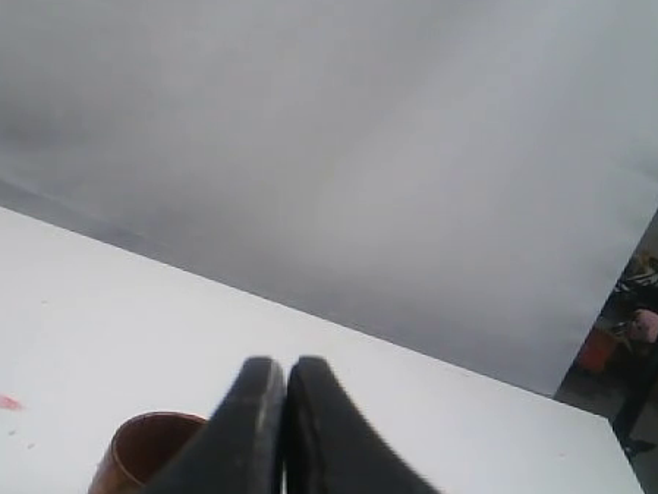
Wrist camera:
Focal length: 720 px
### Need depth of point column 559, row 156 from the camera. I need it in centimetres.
~81.6 cm.

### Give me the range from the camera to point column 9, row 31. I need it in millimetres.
~790 mm.

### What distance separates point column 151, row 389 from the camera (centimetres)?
~51.7 cm.

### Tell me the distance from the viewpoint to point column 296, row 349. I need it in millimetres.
~655 mm.

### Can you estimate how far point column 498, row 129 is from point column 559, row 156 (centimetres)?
~7.2 cm.

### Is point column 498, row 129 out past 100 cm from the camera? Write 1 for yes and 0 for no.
0

